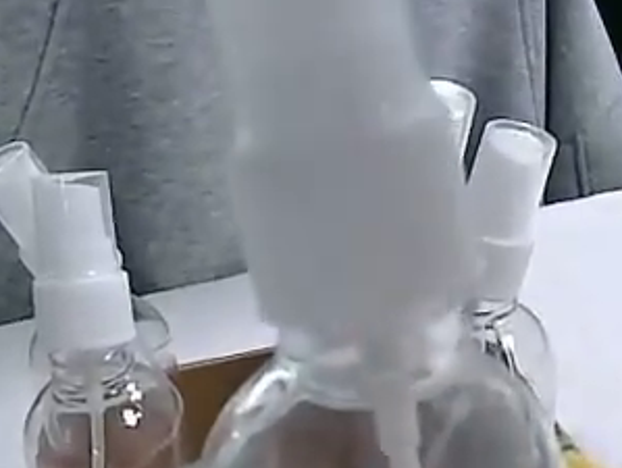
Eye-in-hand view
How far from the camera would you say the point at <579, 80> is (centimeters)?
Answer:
56.4
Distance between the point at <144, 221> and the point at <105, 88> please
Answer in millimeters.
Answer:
73
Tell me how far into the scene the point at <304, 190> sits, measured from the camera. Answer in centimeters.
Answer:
8.8
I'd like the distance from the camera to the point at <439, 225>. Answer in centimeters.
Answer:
9.1
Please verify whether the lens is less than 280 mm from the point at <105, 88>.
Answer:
no
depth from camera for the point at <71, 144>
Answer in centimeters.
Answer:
44.6
